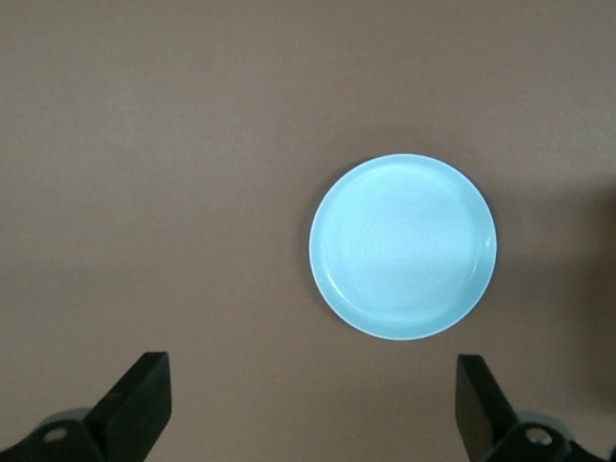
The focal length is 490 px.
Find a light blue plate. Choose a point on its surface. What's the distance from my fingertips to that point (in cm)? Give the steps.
Where the fingertips would meet: at (312, 381), depth: about 16.4 cm
Light blue plate: at (402, 243), depth: about 49.4 cm
Forward = object depth - fingertip depth = 49.4 - 16.4 = 33.0 cm
Right of the fingertips: about 7.1 cm
Down from the fingertips: about -1.6 cm
Distance = sqrt(forward^2 + right^2 + down^2) = sqrt(33.0^2 + 7.1^2 + (-1.6)^2) = 33.8 cm
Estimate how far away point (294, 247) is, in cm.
49.8
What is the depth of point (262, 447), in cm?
50.9
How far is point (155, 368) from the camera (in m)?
0.139
